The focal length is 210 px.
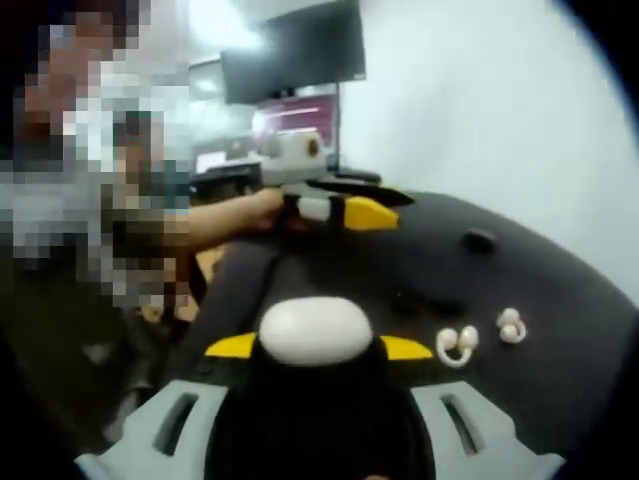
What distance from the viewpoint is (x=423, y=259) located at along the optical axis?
0.736ft

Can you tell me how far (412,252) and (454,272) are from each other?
0.062 metres

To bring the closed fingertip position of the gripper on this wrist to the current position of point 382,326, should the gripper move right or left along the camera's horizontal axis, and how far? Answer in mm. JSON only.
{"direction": "right", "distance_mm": 32}

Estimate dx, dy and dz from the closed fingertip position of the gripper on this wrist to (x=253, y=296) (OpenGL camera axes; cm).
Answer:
(-6.7, 1.0, -3.8)

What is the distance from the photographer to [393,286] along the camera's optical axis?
178 mm

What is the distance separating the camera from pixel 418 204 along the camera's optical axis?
20.10 inches

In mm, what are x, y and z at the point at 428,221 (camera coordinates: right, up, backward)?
(206, 38, -365)

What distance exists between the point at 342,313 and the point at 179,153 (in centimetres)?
291.1

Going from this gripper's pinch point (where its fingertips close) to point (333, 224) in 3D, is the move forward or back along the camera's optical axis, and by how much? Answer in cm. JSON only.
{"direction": "forward", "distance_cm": 7.6}

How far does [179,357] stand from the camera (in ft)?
0.321

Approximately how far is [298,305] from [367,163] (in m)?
1.636

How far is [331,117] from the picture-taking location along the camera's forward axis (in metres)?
0.635

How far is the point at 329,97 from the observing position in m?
0.623

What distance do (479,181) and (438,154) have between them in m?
0.262

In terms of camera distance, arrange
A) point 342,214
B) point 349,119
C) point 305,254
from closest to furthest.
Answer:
point 342,214
point 305,254
point 349,119

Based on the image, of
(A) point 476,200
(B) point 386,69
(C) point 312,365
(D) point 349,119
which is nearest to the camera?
(C) point 312,365

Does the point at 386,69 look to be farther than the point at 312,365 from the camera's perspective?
Yes

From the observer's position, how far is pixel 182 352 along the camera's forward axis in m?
0.103

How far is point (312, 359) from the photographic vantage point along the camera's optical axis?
76 mm

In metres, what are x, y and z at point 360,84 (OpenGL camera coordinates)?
(0.332, 1.291, -1.369)

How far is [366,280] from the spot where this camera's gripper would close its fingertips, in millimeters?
71

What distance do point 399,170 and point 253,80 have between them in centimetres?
90.1

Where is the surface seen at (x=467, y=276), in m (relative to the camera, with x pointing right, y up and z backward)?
(0.156, -0.037, -0.184)

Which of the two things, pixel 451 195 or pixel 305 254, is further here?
pixel 451 195

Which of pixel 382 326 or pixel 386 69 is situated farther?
pixel 386 69

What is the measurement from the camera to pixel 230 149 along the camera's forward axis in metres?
2.249

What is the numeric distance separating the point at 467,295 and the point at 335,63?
711 millimetres
